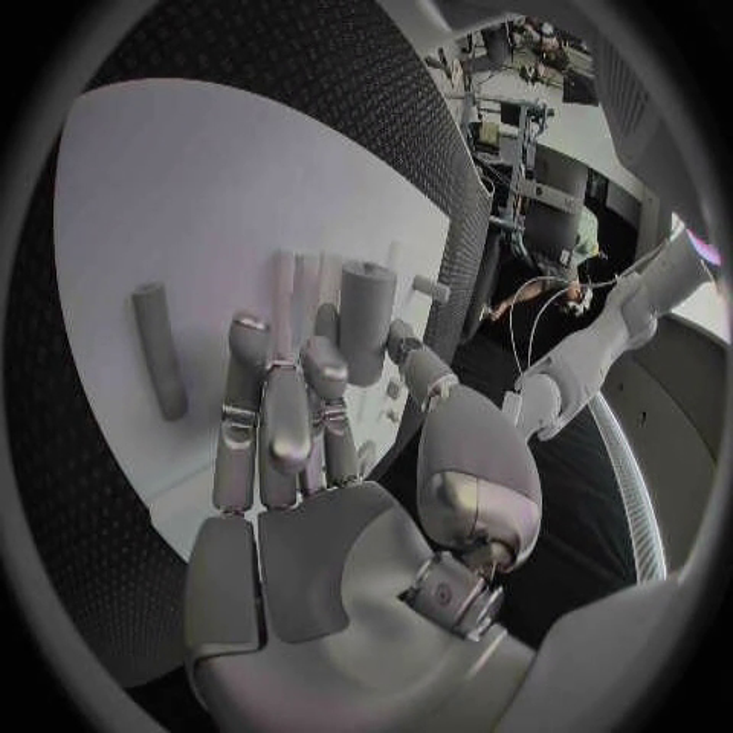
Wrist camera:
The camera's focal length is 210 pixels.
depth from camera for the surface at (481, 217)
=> About 43.6 cm.
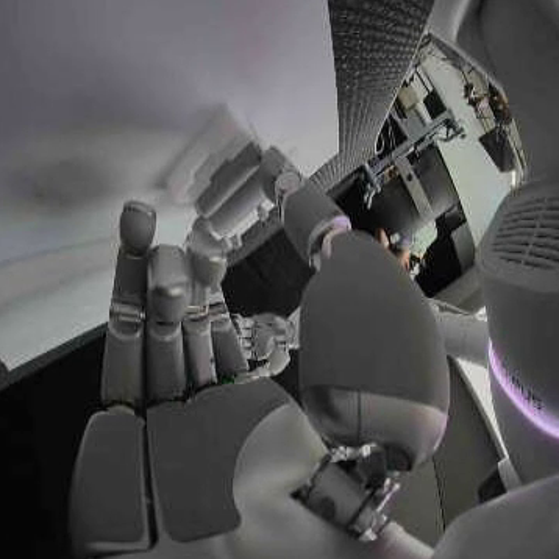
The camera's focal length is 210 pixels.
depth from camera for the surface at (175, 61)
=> About 5.2 cm.
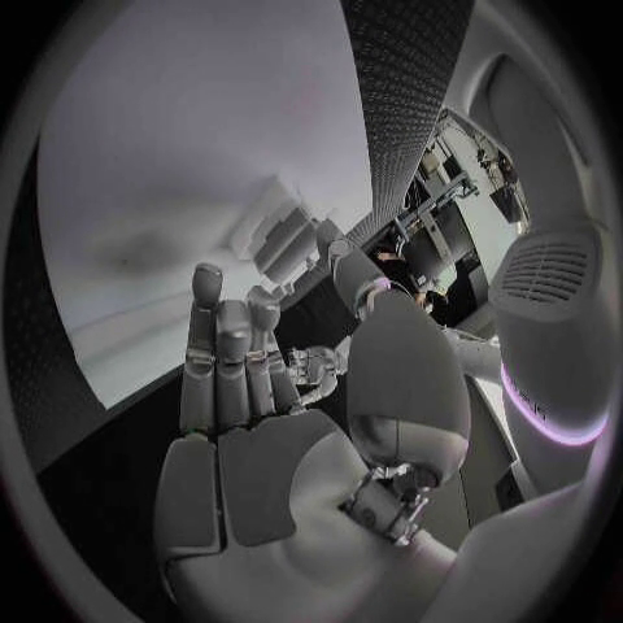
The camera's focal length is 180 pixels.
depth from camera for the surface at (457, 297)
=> About 247.5 cm.
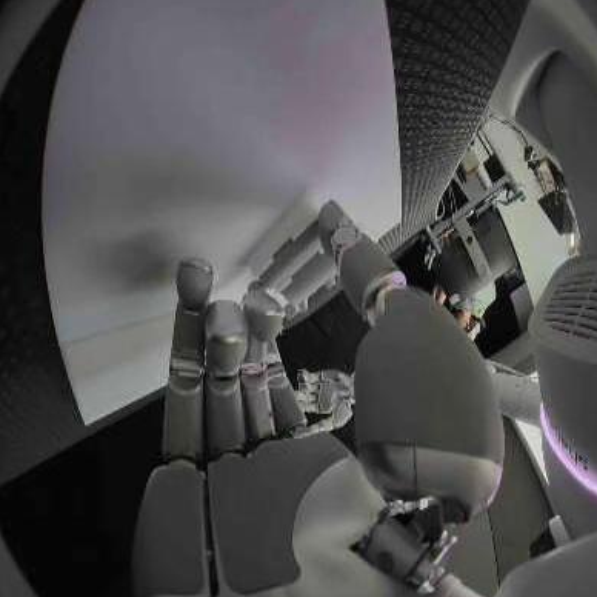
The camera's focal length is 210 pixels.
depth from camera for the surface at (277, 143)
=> About 7.5 cm.
